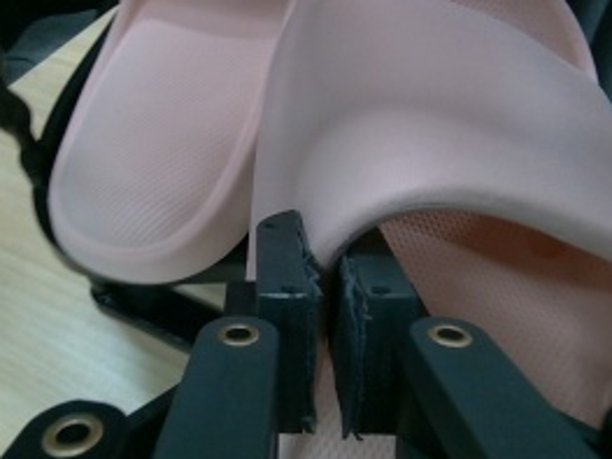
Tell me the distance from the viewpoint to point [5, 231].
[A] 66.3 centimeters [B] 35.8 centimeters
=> [B] 35.8 centimeters
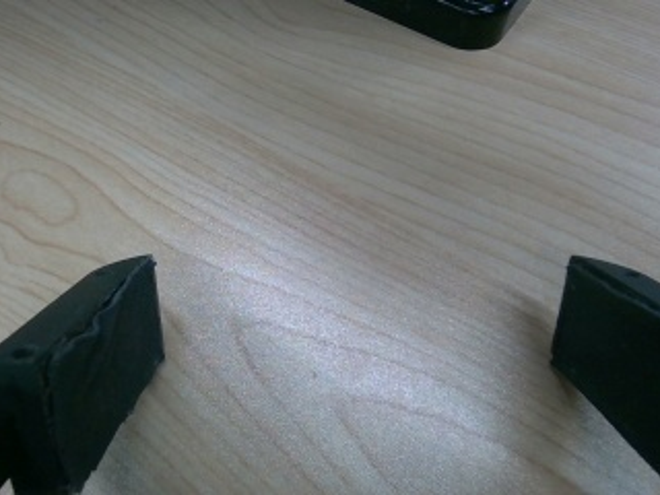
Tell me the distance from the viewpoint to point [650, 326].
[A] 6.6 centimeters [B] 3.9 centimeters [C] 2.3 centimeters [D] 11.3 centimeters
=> [A] 6.6 centimeters
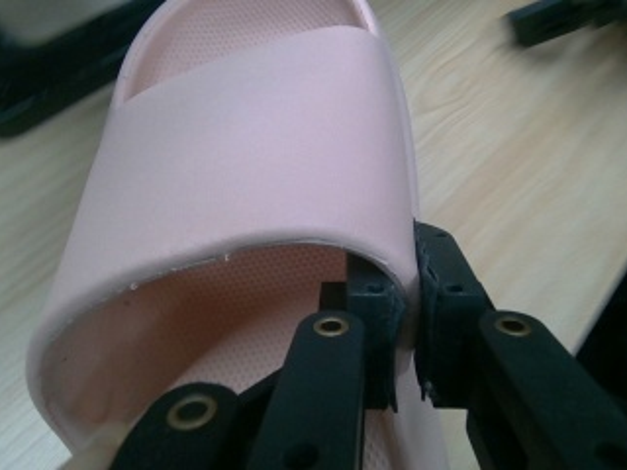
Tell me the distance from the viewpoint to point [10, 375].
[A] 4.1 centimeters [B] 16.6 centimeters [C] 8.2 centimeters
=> [B] 16.6 centimeters
